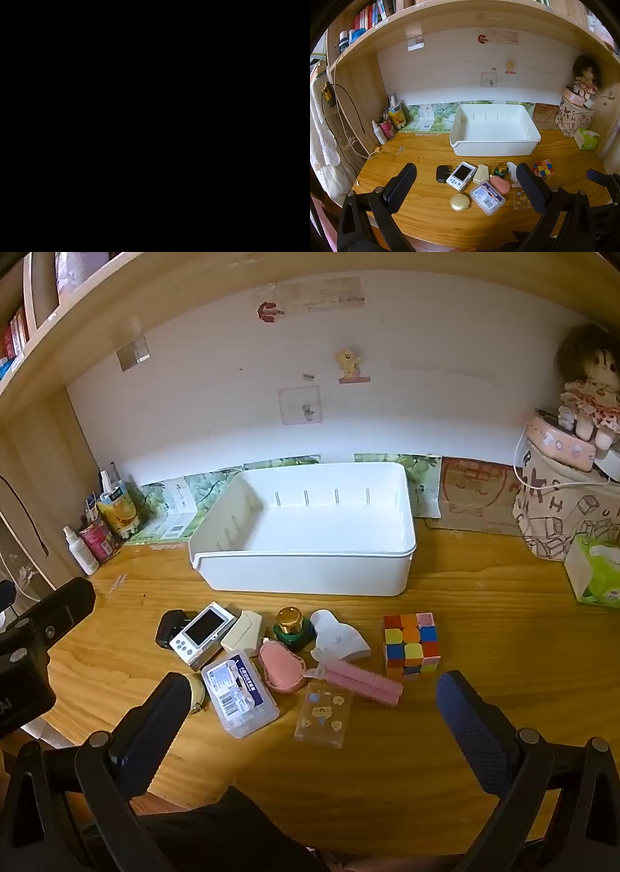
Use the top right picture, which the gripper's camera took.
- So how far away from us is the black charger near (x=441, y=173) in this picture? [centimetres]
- Approx. 35 cm
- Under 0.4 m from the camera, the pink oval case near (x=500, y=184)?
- Yes
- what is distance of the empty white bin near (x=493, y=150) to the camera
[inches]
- Approx. 15 in
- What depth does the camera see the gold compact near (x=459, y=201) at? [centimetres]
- Approx. 28 cm
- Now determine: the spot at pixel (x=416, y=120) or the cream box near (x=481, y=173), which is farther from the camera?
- The spot at pixel (x=416, y=120)
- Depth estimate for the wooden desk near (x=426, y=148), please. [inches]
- Approx. 19 in
